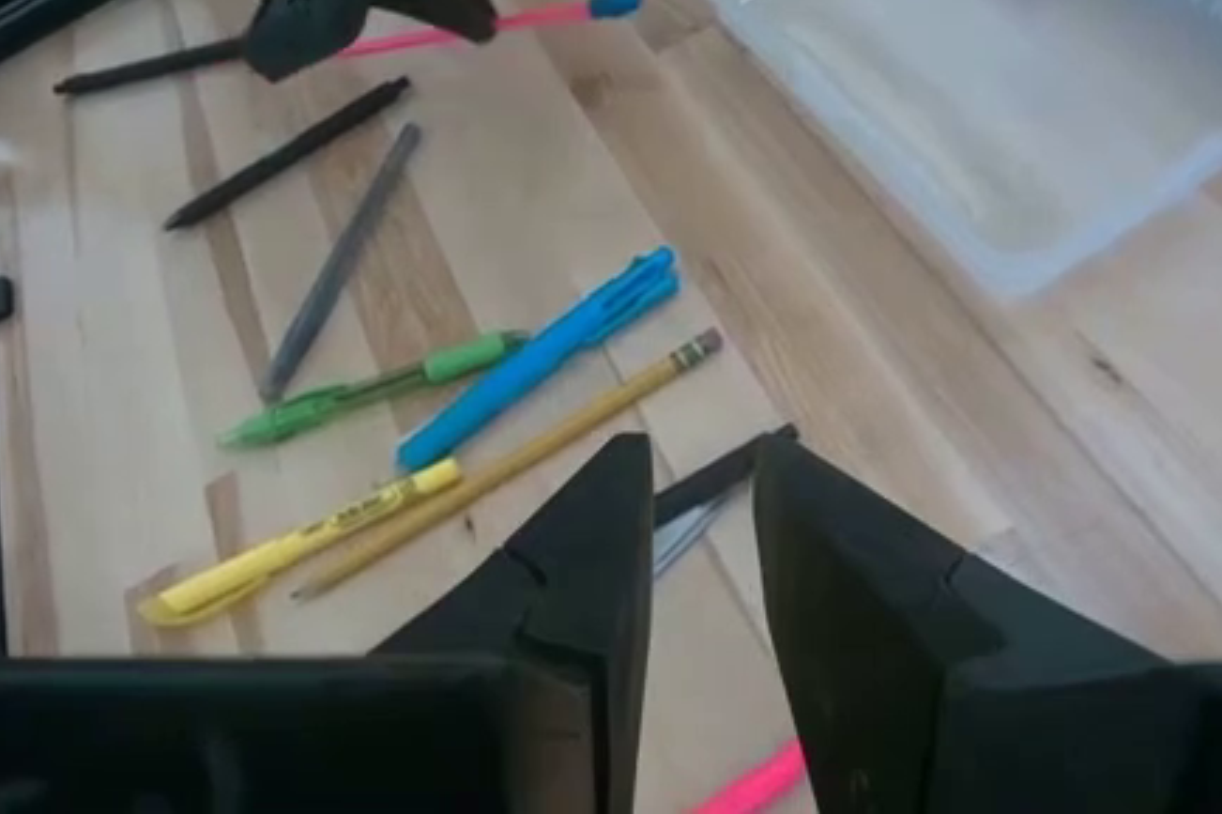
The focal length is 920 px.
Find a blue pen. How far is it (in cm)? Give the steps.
Pixel: (643, 288)
Opposite edges: (398, 460), (670, 265)
Span in the image = √((670 − 398)² + (460 − 265)²) = 335 px
Actual span ≈ 13.2 cm
Depth = focal length × actual span / span in the image = 920 × 13.2 / 335 = 36.3 cm
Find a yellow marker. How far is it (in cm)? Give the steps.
Pixel: (198, 598)
Opposite edges: (150, 621), (457, 474)
Span in the image = √((457 − 150)² + (621 − 474)²) = 340 px
Actual span ≈ 13.4 cm
Depth = focal length × actual span / span in the image = 920 × 13.4 / 340 = 36.3 cm
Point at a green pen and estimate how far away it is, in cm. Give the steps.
Pixel: (316, 407)
Opposite edges: (220, 442), (526, 334)
Span in the image = √((526 − 220)² + (442 − 334)²) = 324 px
Actual span ≈ 14.2 cm
Depth = focal length × actual span / span in the image = 920 × 14.2 / 324 = 40.3 cm
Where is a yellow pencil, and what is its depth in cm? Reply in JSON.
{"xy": [392, 533], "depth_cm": 34.7}
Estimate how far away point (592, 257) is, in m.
0.391
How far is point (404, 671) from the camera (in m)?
0.035
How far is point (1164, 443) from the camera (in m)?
0.295
